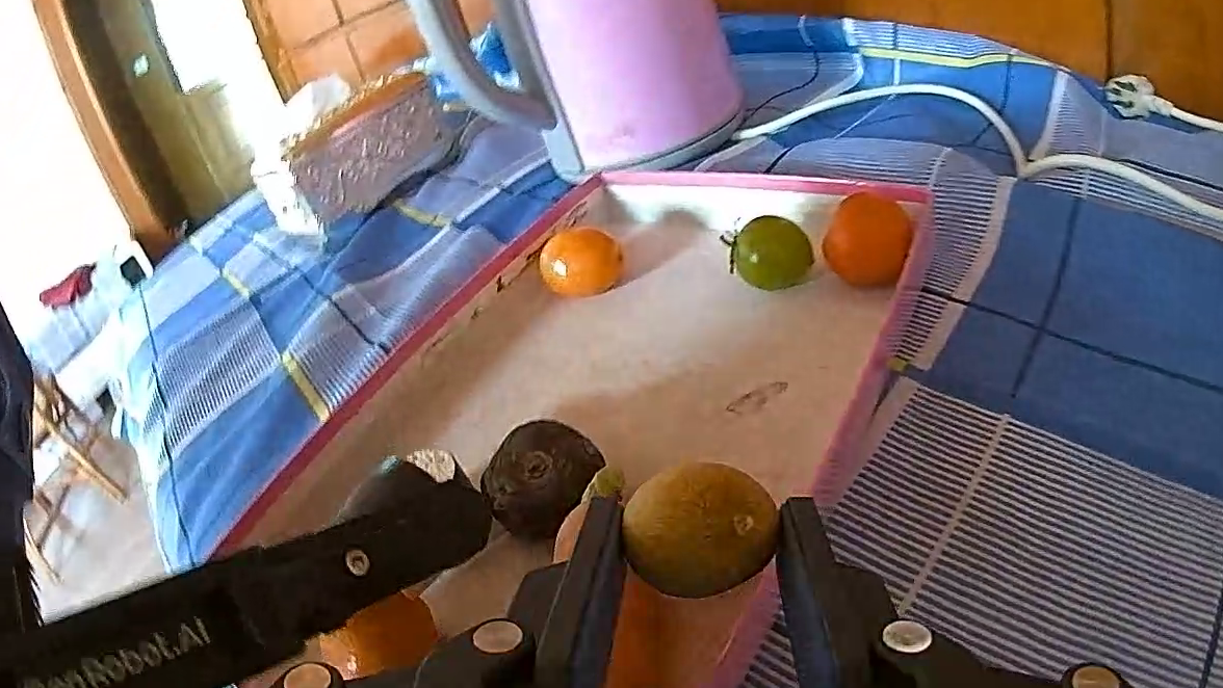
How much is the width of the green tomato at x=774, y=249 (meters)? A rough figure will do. 0.03 m
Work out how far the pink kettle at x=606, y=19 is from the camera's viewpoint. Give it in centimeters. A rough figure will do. 34 cm
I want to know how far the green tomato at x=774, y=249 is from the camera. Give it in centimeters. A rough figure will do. 26 cm
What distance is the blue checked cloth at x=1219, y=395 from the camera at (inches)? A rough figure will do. 7 in
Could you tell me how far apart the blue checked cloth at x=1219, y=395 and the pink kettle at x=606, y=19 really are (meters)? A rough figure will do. 0.36 m
